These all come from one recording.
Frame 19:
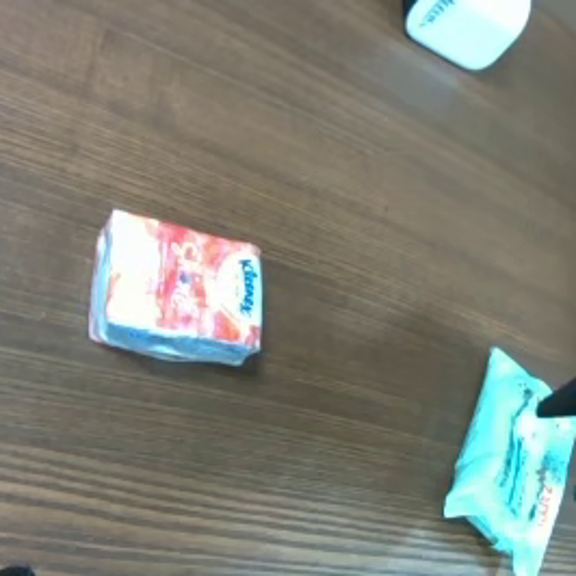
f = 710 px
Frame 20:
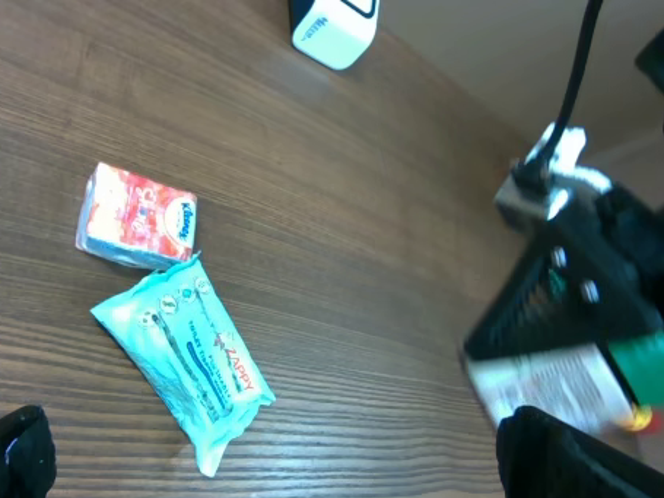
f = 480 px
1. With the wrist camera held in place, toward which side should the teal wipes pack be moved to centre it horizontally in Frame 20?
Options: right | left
right
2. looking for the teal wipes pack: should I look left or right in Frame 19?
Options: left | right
right
